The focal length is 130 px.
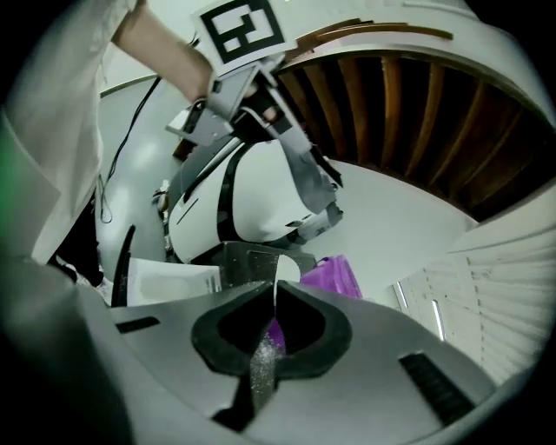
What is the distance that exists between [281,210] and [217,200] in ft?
0.823

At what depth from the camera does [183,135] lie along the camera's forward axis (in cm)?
11.7

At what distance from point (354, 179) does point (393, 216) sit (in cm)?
61.7

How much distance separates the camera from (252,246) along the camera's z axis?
0.287m

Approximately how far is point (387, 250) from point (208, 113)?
1670 mm

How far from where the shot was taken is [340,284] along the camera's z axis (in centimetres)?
16.0

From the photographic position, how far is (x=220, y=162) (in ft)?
1.616

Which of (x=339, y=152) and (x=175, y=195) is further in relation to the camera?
(x=339, y=152)

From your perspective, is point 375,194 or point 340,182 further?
point 375,194

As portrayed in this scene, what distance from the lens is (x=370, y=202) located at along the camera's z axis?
4.208 feet

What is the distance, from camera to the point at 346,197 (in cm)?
145.3

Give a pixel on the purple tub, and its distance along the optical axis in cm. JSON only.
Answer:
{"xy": [332, 275], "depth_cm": 17.9}

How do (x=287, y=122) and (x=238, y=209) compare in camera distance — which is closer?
(x=287, y=122)

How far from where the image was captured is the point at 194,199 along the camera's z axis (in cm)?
54.1

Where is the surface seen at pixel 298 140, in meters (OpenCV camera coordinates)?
(0.026, -0.097, 0.150)

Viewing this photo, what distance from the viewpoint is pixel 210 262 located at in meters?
0.259

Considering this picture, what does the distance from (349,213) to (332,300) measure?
1.563 metres

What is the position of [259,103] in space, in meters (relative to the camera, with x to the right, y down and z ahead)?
(-0.018, -0.115, 0.107)

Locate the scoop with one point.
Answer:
(281, 272)
